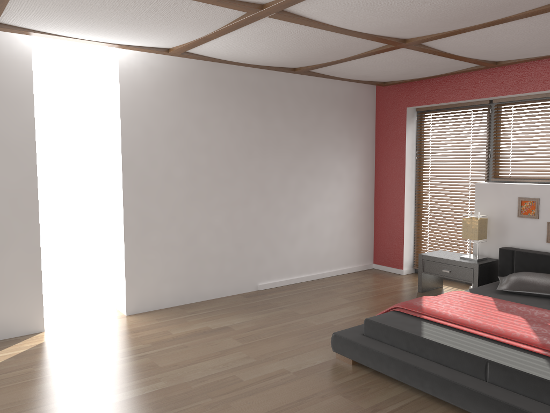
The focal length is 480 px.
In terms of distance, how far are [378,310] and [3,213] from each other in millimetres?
3392

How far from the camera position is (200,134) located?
4.77 metres

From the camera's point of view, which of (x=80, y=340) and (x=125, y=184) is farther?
(x=125, y=184)

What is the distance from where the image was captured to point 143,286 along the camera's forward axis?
4526 millimetres

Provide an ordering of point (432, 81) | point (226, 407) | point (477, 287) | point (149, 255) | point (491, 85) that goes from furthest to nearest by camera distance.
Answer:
point (432, 81)
point (491, 85)
point (149, 255)
point (477, 287)
point (226, 407)

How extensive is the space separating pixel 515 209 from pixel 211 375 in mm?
3440

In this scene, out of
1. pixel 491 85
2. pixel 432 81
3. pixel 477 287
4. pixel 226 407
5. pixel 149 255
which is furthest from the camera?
pixel 432 81

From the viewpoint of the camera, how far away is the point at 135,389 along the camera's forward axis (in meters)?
2.99

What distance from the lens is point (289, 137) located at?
5.46 metres

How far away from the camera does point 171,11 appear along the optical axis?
295 cm

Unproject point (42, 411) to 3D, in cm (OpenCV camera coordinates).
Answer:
(-133, 117, 272)

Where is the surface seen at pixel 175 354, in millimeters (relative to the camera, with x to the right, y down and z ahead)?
(-738, 1096, 3529)

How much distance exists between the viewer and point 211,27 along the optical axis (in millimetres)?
3352

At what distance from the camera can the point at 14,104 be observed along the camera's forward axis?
3.78m

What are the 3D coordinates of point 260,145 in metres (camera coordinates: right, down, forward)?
(-0.16, -0.67, 5.23)

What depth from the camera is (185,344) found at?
12.2ft

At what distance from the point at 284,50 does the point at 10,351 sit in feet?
10.3

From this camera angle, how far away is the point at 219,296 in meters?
5.04

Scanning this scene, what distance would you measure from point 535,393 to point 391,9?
89.5 inches

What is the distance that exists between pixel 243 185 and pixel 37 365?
8.51 feet

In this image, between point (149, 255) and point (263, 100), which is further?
point (263, 100)

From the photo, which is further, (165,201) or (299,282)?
(299,282)

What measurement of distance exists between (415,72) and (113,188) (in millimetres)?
3211
